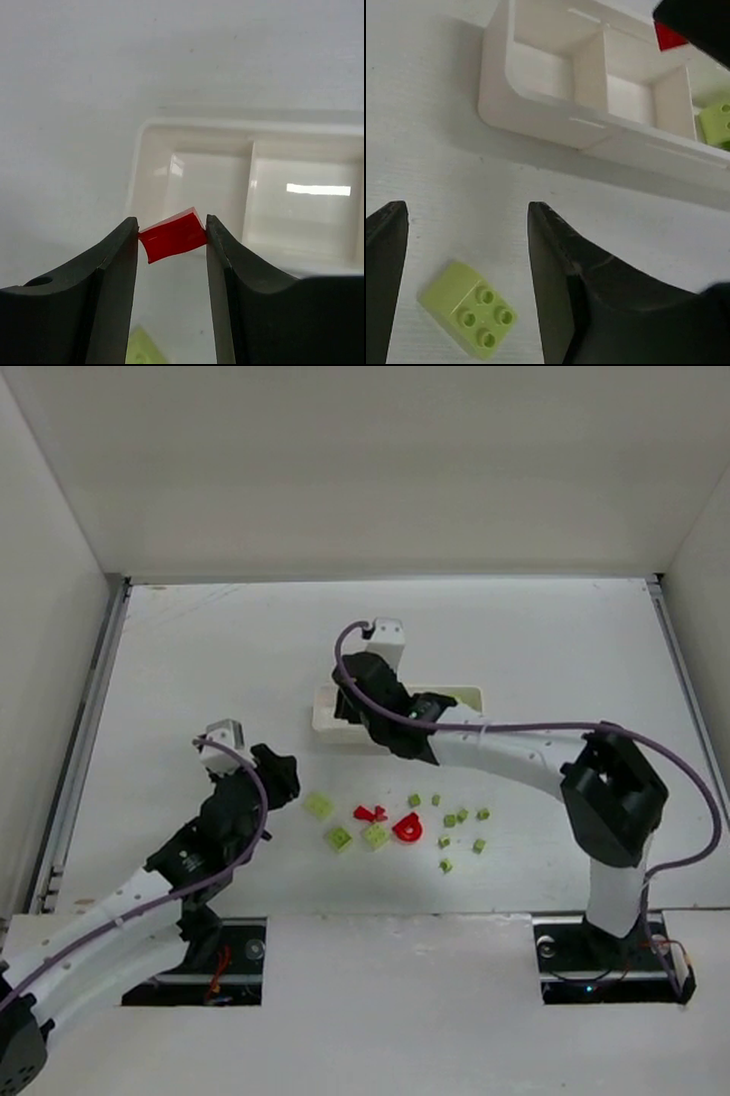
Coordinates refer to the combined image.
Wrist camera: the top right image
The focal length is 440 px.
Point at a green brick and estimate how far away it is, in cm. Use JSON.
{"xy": [469, 308], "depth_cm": 24.0}
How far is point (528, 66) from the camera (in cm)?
33.4
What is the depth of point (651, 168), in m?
0.351
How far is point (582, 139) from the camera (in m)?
0.304
